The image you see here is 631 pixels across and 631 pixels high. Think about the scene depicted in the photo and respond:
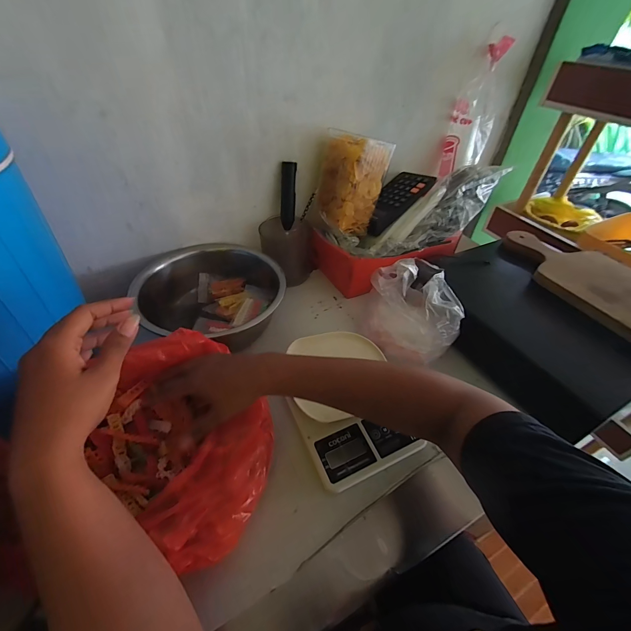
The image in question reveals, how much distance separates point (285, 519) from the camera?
0.378m

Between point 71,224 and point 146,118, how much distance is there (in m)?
0.209

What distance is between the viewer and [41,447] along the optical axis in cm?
21.8

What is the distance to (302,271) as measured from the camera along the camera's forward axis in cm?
68.7

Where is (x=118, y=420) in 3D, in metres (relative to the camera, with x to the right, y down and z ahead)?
(-0.245, 0.131, 0.393)

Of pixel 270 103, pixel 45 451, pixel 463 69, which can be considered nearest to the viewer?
pixel 45 451

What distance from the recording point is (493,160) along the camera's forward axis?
847mm

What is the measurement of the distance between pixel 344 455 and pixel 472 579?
0.967 feet

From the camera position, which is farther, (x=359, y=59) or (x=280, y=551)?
(x=359, y=59)

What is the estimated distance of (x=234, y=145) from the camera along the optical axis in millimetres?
542

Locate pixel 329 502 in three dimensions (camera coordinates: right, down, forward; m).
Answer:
(0.017, 0.229, 0.386)

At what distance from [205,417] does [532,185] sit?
0.878m

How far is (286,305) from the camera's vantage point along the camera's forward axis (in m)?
0.636

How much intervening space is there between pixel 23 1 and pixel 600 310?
0.862 meters

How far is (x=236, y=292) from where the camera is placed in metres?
0.636

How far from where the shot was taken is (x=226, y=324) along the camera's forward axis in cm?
58.7

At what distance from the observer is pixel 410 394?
0.342 metres

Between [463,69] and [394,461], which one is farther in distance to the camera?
[463,69]

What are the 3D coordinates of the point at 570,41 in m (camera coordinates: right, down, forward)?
(0.543, -0.585, 0.672)

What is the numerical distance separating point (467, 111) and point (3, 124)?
0.795 m

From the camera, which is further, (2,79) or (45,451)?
(2,79)

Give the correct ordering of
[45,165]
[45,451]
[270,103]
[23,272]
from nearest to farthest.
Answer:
[45,451]
[23,272]
[45,165]
[270,103]

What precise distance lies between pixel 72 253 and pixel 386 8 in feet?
2.167
